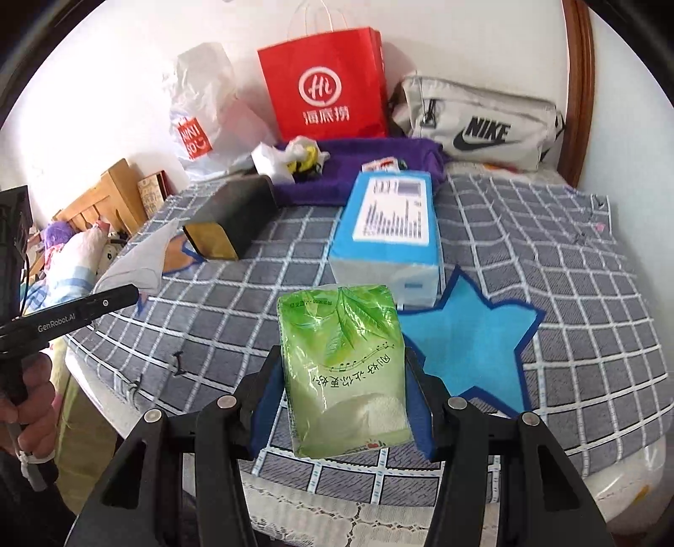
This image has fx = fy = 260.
how far away is the surface at (250, 113) from the camera in this shot
44.6 cm.

Is the surface at (230, 335) nearer to the camera than the surface at (201, 94), or the other way round?
The surface at (230, 335).

Which lies at a shorter distance from the camera: the surface at (271, 415) or the surface at (476, 113)?
The surface at (271, 415).

